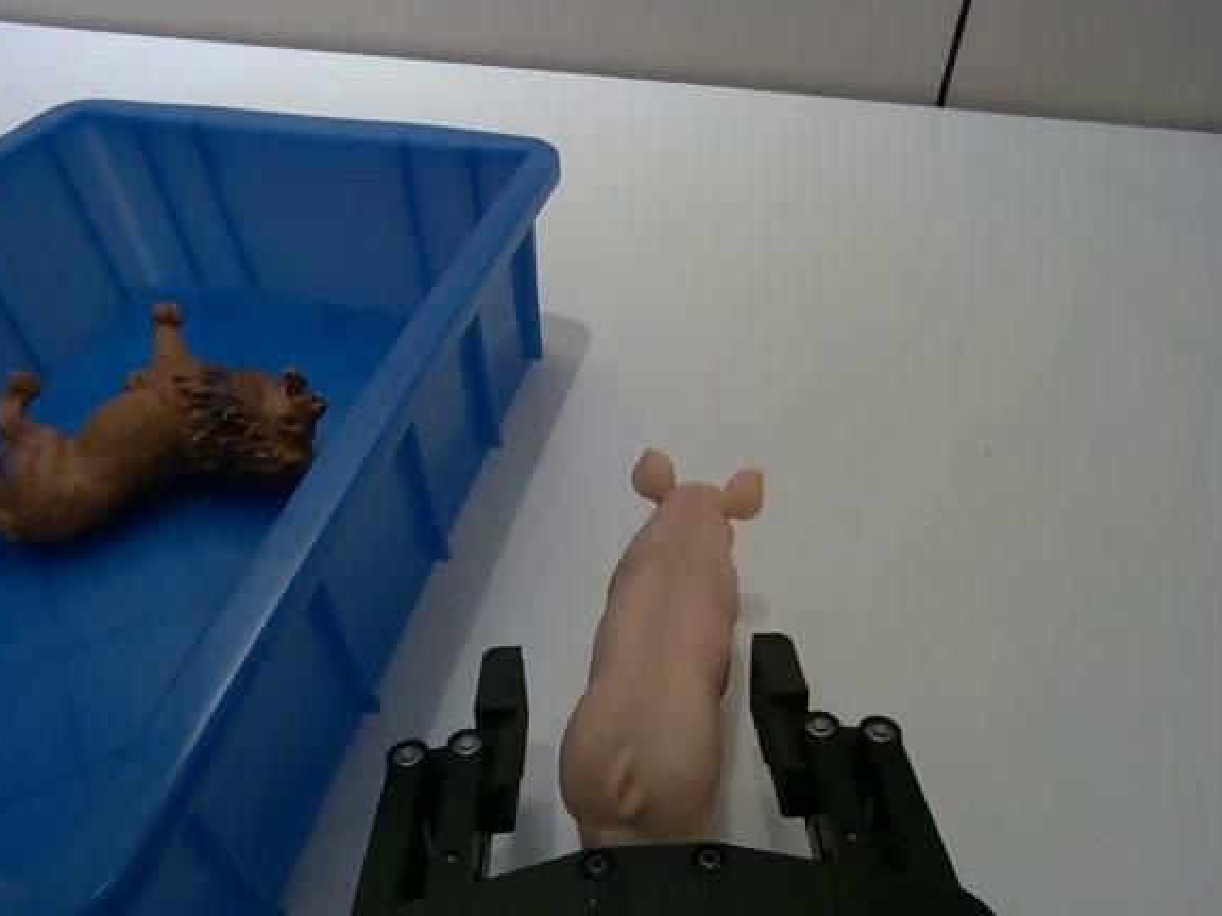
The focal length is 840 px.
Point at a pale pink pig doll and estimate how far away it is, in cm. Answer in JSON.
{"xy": [659, 659], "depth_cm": 15.5}
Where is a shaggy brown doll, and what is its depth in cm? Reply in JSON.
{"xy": [143, 449], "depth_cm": 23.7}
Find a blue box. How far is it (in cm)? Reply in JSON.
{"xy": [281, 126], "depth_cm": 27.0}
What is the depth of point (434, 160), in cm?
26.6
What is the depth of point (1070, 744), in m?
0.199
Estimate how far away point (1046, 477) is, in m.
0.265
